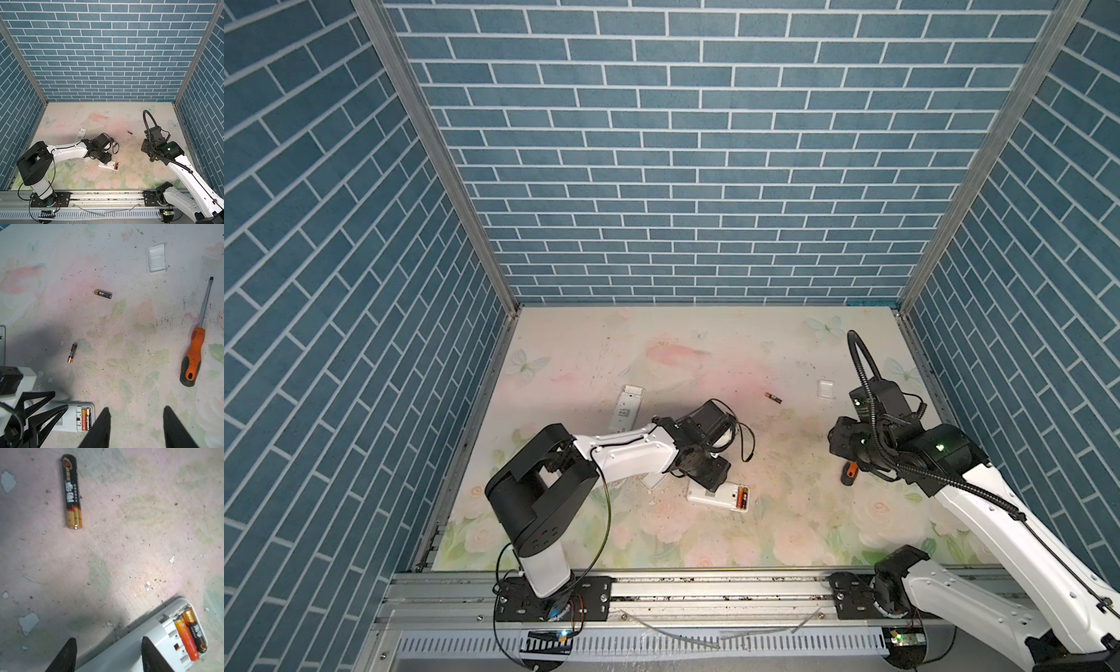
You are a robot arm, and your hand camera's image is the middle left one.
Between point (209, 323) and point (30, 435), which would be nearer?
point (209, 323)

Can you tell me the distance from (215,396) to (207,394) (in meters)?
0.014

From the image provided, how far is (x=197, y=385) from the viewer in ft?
0.694

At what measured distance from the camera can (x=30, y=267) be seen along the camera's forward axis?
1.397 ft

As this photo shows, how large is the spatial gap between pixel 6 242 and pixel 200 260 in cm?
57.2

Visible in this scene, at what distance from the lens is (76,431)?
295 mm

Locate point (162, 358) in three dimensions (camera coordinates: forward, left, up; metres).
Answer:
(0.244, -0.104, -0.044)

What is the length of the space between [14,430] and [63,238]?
42.2 centimetres

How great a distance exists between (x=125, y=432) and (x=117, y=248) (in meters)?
0.392

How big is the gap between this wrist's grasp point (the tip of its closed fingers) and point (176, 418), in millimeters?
31

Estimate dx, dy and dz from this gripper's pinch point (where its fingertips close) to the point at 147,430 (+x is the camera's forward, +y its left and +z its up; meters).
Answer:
(0.151, -0.056, -0.127)

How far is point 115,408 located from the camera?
0.275 metres

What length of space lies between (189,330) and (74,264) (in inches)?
12.90

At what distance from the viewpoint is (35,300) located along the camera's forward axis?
1.331 feet

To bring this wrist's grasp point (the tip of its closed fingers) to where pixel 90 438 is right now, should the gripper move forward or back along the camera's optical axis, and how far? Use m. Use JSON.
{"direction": "back", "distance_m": 0.024}

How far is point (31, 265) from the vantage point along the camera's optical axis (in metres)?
0.427

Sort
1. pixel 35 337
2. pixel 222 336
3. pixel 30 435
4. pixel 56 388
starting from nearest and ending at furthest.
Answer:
pixel 222 336 → pixel 30 435 → pixel 56 388 → pixel 35 337

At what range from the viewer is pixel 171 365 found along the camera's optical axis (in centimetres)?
23.5

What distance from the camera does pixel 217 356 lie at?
0.202 metres

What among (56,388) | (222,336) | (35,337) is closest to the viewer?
(222,336)

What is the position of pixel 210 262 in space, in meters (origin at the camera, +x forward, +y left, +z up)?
(0.224, -0.194, 0.138)

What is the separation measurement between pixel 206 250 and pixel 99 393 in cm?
36.3

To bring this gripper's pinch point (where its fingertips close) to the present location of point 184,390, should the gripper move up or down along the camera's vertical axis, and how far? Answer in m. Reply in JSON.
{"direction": "down", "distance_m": 0.045}

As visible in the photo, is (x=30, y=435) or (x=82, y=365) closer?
(x=30, y=435)

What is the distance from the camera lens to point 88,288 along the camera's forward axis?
0.337 metres

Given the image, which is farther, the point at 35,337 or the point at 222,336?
the point at 35,337

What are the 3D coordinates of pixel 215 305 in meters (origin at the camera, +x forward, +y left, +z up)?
(0.212, -0.198, 0.056)
